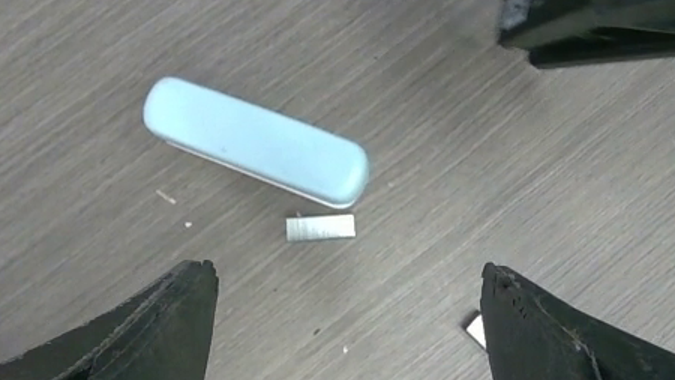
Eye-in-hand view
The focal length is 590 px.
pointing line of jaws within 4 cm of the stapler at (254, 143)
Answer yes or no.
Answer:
no
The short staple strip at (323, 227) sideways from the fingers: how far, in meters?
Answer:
0.015 m left
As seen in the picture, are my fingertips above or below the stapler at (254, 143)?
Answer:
below
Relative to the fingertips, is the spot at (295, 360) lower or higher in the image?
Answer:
lower
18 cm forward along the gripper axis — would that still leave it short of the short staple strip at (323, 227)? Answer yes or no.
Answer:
no
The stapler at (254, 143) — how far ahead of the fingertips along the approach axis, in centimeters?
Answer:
~10.0 cm
